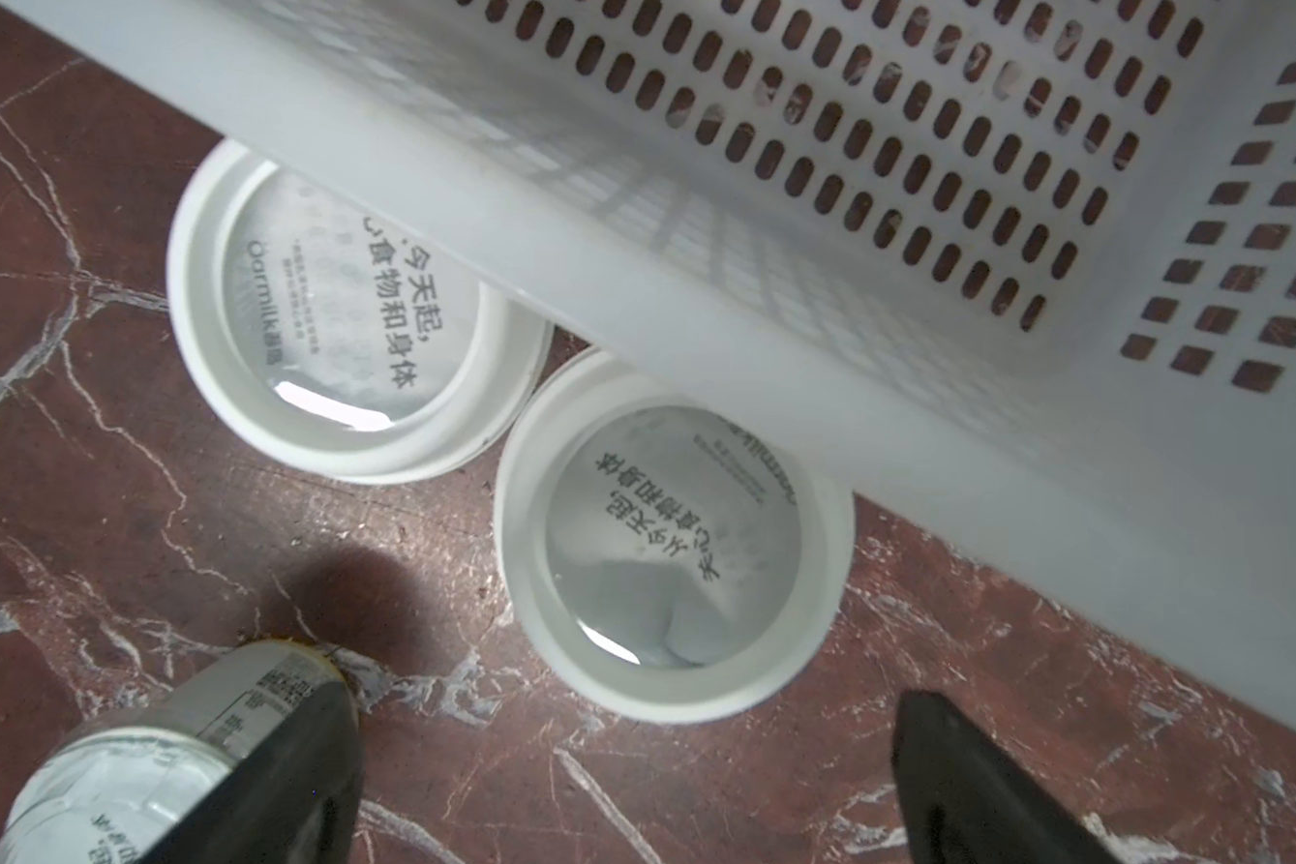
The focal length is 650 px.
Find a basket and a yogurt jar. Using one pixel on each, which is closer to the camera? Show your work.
Basket: at (1014, 128), depth: about 18.1 cm
Yogurt jar: at (356, 353), depth: about 13.1 cm
Compare the depths: 13.1 < 18.1
Closer: yogurt jar
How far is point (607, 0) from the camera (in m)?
0.183
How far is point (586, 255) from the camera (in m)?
0.090
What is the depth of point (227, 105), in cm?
8.9
